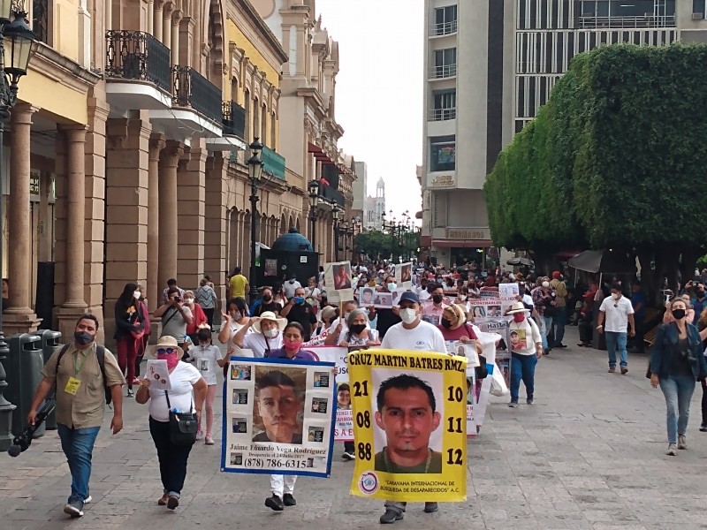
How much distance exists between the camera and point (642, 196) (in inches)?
1089

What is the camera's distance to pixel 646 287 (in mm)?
30969

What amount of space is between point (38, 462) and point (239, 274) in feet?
60.5

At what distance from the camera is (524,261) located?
68.7m

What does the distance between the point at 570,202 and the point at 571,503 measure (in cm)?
2490

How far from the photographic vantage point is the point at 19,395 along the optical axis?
1179cm

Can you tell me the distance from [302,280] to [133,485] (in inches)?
1036

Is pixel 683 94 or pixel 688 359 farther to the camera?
pixel 683 94

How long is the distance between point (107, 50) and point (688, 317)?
12.7m

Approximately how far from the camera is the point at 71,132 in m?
19.2

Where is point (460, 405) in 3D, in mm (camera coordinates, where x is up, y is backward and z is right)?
(-1064, -8305, 810)

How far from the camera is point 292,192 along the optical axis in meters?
54.5

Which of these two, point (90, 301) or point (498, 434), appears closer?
point (498, 434)

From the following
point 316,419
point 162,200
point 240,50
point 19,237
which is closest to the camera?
point 316,419

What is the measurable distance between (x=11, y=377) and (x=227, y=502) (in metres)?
3.84

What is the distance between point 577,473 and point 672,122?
63.4 feet

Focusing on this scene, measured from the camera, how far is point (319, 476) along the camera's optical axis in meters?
8.73

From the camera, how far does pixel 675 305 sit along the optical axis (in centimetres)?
1190

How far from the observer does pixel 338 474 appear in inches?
406

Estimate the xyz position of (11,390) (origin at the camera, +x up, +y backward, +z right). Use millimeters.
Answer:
(-1353, -11820, -3679)

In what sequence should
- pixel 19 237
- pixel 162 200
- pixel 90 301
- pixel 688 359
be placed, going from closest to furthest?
1. pixel 688 359
2. pixel 19 237
3. pixel 90 301
4. pixel 162 200

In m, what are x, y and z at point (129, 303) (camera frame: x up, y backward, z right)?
(-0.54, -15.44, -3.14)

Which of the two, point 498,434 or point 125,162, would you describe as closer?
point 498,434
